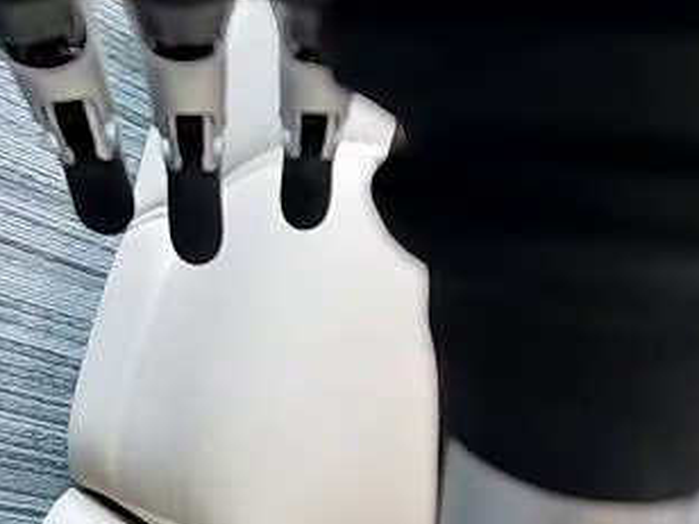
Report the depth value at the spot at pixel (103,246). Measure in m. ~0.633 m
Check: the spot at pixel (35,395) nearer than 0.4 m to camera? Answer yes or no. no
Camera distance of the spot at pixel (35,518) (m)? ~0.558 m
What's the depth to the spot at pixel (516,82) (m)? ~0.053 m
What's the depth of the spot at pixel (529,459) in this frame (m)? ~0.060 m
